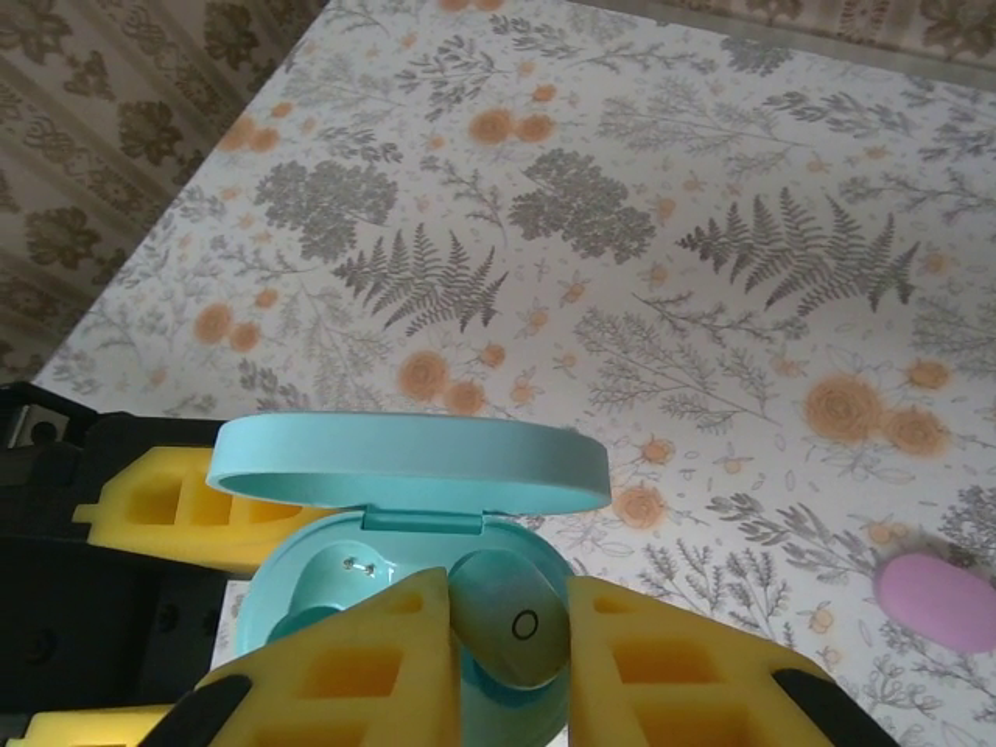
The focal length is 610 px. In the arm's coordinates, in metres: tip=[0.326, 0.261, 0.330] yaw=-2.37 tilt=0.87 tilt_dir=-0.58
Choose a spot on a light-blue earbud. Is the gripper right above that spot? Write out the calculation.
Light-blue earbud: pixel (512, 621)
Going straight down, the gripper lands at: (510, 604)
Gap right in the image ≈ 0.004 m
Gap up in the image ≈ -0.003 m
Image right, in the arm's axes = (cos(yaw), sin(yaw)) = (cos(-2.37), sin(-2.37)) = (-0.717, -0.697)
Image up, in the arm's axes = (-sin(yaw), cos(yaw)) = (0.697, -0.717)
Move = gap right * image right + gap up * image up = 0.004 * (-0.717, -0.697) + (-0.003) * (0.697, -0.717) = (-0.005, -0.001) m
Target = tip + move = (0.326, 0.261) + (-0.005, -0.001) = (0.321, 0.260) m
Distance to move = sqrt((-0.005)^2 + (-0.001)^2) = 0.005 m
Lined up (within 0.02 m)? 0.005 < 0.02, so yes
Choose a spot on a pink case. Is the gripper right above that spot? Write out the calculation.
Pink case: pixel (937, 598)
Going straight down, the gripper lands at: (510, 604)
Gap right in the image ≈ 0.162 m
Gap up in the image ≈ 0.010 m
Image right, in the arm's axes = (cos(yaw), sin(yaw)) = (cos(-2.37), sin(-2.37)) = (-0.717, -0.697)
Image up, in the arm's axes = (-sin(yaw), cos(yaw)) = (0.697, -0.717)
Move = gap right * image right + gap up * image up = 0.162 * (-0.717, -0.697) + 0.010 * (0.697, -0.717) = (-0.109, -0.120) m
Target = tip + move = (0.326, 0.261) + (-0.109, -0.120) = (0.217, 0.141) m
Distance to move = sqrt((-0.109)^2 + (-0.120)^2) = 0.162 m
Lined up (within 0.02 m)? 0.162 >= 0.02, so no
